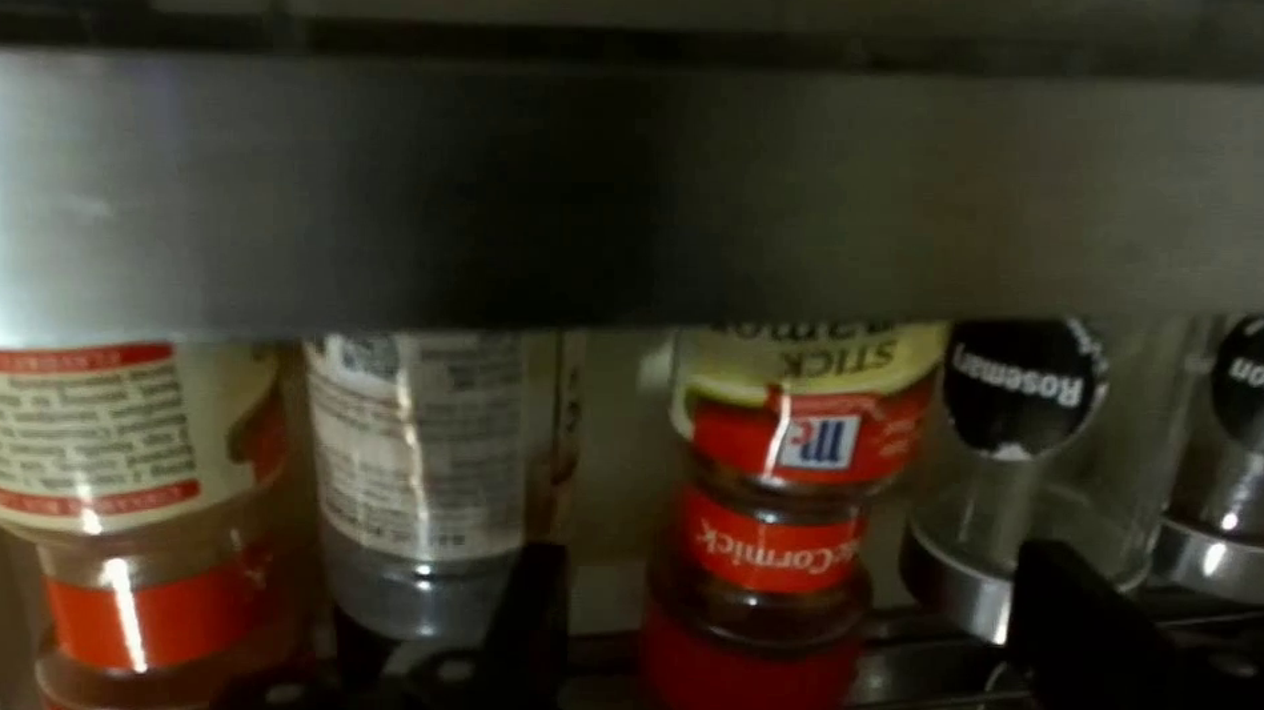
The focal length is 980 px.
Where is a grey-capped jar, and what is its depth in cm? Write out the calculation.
Position in the image: (426, 524)
Edge pixels: (318, 490), (570, 487)
Size in the image = √((570 - 318)² + (490 - 487)²) = 252 px
Actual size ≈ 3.8 cm
Distance from the camera = focal length · actual size / size in the image = 980 · 3.8 / 252 = 14.8 cm
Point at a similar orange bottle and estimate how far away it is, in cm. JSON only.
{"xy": [141, 617], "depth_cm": 14.6}
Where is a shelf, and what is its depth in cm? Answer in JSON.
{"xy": [593, 205], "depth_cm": 8.9}
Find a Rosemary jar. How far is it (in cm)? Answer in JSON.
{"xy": [1026, 430], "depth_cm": 16.2}
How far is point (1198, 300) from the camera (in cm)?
10.7
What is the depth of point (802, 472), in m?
0.141
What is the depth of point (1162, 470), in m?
0.169
